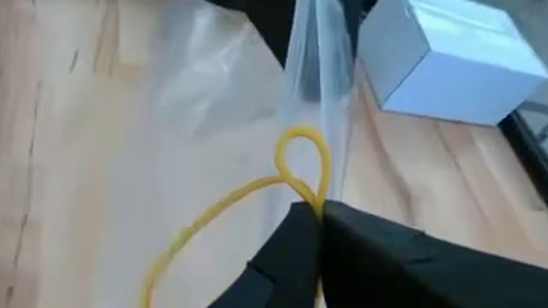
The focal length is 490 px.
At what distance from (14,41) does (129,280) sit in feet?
0.622

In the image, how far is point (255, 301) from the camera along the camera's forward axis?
0.207 ft

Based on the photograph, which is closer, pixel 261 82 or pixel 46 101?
pixel 46 101

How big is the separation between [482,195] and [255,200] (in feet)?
0.762

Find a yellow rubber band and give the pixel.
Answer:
(295, 166)

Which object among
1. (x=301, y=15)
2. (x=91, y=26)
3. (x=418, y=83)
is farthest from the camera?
(x=418, y=83)

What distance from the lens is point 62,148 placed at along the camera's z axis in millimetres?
299

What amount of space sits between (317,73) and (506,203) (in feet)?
1.290

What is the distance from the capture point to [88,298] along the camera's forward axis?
253 millimetres

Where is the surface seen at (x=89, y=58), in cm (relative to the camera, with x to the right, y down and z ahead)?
(-13.4, -7.0, 35.2)

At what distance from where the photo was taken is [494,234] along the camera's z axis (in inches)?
16.62

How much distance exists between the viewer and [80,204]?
282 millimetres

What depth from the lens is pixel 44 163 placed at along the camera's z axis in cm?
28.8

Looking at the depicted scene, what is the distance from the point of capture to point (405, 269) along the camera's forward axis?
0.065m

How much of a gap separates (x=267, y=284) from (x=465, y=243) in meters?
0.370

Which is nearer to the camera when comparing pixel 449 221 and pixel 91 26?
pixel 91 26

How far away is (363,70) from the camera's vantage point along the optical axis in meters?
0.493

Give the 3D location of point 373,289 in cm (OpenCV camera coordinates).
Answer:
(1.4, 1.9, 7.1)
